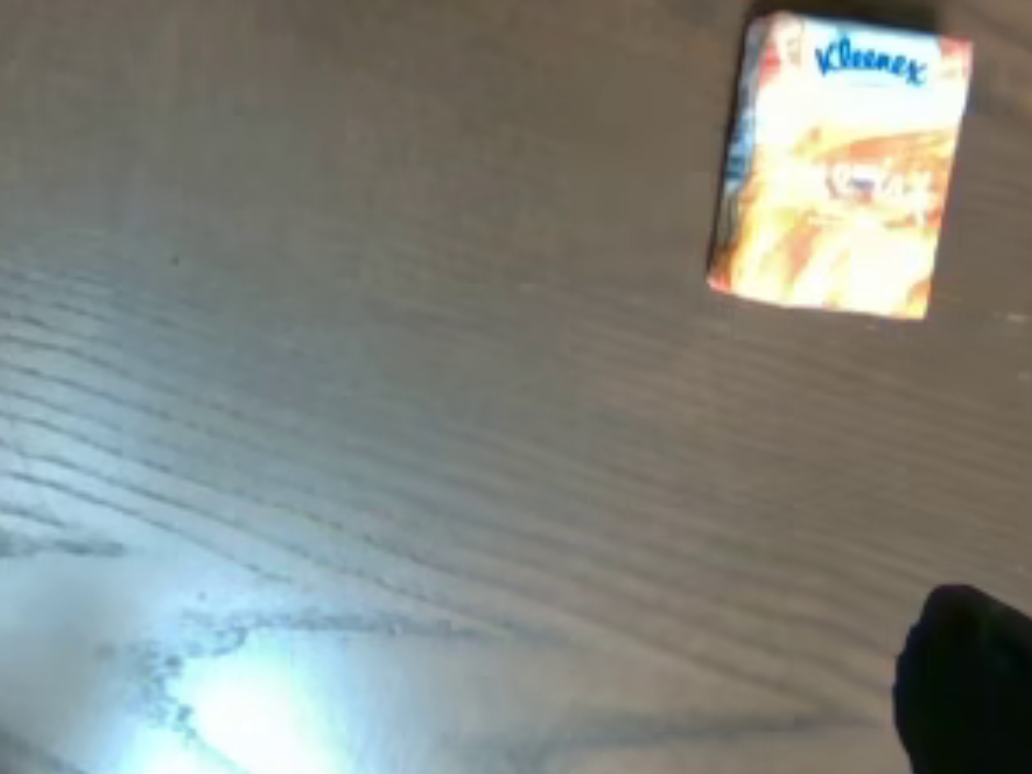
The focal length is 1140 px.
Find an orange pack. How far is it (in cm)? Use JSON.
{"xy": [855, 89], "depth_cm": 29.2}
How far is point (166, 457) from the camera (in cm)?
31.7
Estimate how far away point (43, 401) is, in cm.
31.2
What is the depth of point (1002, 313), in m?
0.333
